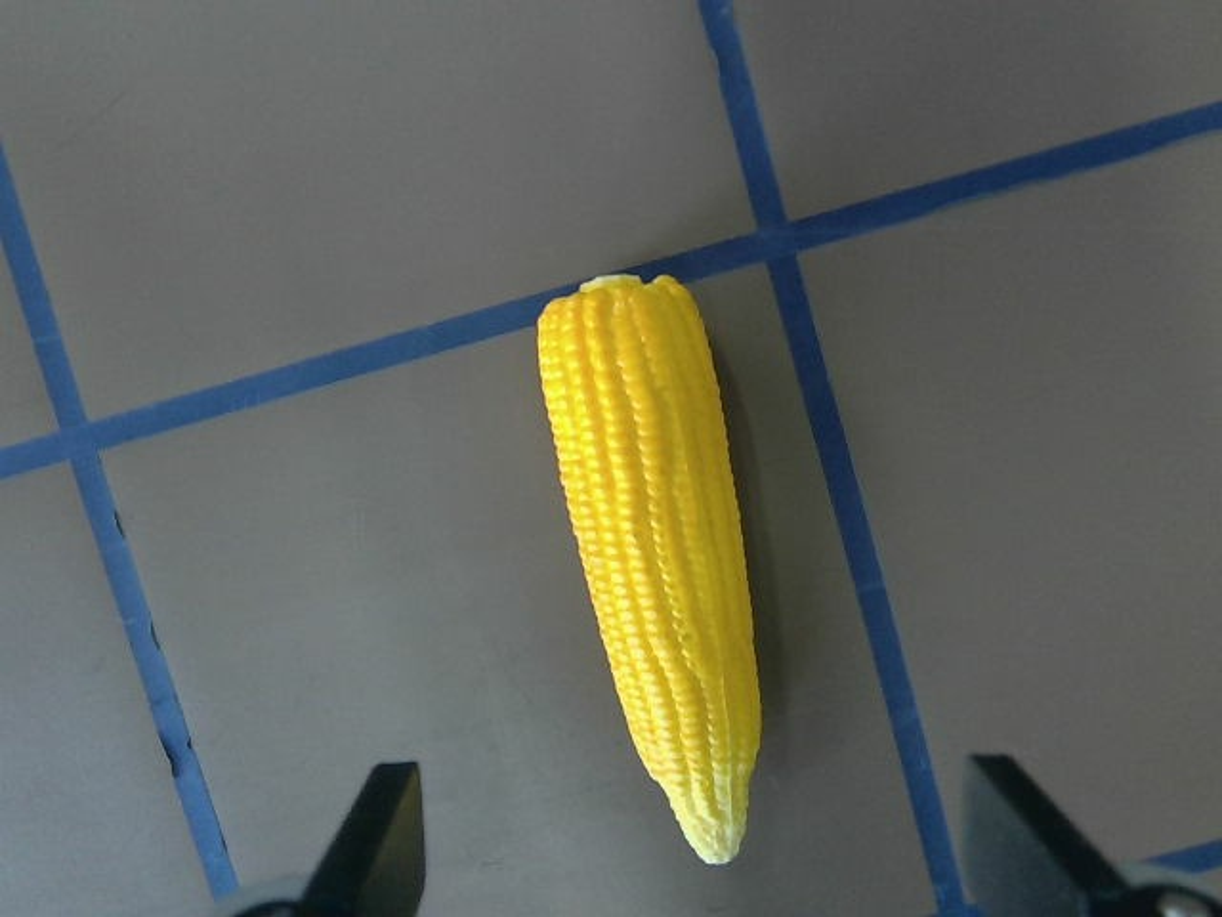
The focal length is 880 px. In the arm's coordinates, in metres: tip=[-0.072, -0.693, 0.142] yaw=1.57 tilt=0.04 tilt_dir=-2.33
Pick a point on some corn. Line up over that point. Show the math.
Corn: pixel (659, 554)
Where the gripper would land: (669, 639)
Offset right in the picture ≈ -0.003 m
Offset up in the picture ≈ 0.024 m
Picture right, in the arm's axes = (cos(yaw), sin(yaw)) = (cos(1.57), sin(1.57)) = (0.001, 1.000)
Picture up, in the arm's axes = (-sin(yaw), cos(yaw)) = (-1.000, 0.001)
Move = offset right × picture right + offset up × picture up = -0.003 × (0.001, 1.000) + 0.024 × (-1.000, 0.001) = (-0.024, -0.003) m
New position = tip + move = (-0.072, -0.693) + (-0.024, -0.003) = (-0.096, -0.696) m
Distance to move = √((-0.024)² + (-0.003)²) = 0.024 m
Lined up to begin with (within 0.02 m)? 0.024 ≥ 0.02, so no
